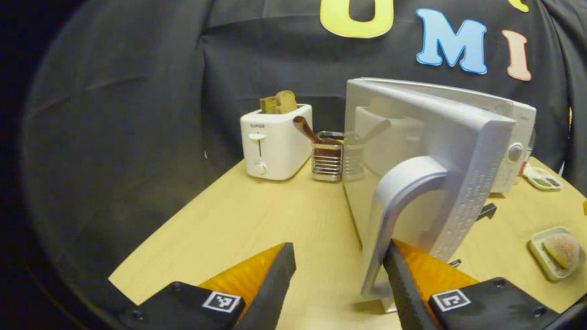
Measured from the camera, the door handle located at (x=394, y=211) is 9.3 centimeters away.
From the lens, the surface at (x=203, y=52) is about 75.2 centimeters away.
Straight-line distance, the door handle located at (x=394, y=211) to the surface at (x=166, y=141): 81.0 centimeters.
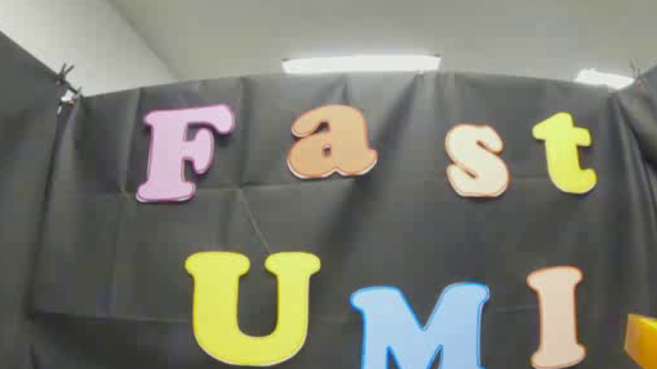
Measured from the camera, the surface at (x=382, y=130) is 119.1 centimeters away.
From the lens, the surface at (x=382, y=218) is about 108.8 centimeters away.
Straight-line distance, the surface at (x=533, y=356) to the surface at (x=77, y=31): 289.1 centimeters.
